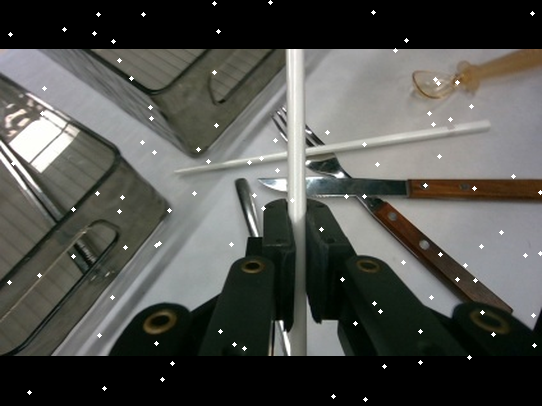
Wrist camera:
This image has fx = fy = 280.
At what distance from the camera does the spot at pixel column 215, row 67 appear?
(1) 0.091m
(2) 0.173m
(2) 0.173m
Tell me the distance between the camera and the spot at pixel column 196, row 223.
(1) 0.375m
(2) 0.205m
(2) 0.205m
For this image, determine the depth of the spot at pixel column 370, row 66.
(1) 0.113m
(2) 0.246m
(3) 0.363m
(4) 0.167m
(2) 0.246m
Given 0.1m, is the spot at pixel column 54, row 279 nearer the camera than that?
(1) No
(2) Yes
(1) No
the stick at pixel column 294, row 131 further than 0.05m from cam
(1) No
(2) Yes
(2) Yes
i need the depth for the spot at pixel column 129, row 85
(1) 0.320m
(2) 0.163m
(2) 0.163m
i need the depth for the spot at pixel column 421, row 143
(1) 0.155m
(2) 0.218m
(2) 0.218m
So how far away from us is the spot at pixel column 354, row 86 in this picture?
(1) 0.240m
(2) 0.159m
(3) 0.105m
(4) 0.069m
(1) 0.240m
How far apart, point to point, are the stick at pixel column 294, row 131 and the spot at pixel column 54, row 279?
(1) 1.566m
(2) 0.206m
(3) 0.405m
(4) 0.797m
(2) 0.206m
